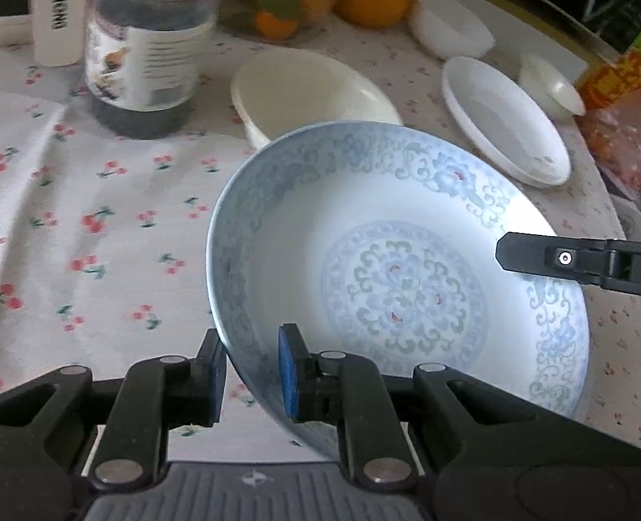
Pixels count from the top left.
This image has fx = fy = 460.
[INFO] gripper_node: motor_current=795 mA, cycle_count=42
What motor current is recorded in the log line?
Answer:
795 mA
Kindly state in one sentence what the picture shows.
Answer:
The picture shows a black gripper near a large blue-and-white patterned dish on a cloth-covered surface, with several white dishes behind it.
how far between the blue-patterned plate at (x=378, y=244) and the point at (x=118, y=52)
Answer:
16.9 cm
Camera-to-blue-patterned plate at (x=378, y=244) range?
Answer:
21.5 cm
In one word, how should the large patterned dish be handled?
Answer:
Carefully
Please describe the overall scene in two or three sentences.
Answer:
A black robotic gripper is positioned in front of a large dish with a blue floral pattern, with another black gripper-like part at its right edge. The surface beneath is covered with a pale cloth printed with small red and green motifs. White bowls, a labelled jar and some orange fruit are visible in the background.
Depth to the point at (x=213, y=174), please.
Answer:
27.3 cm
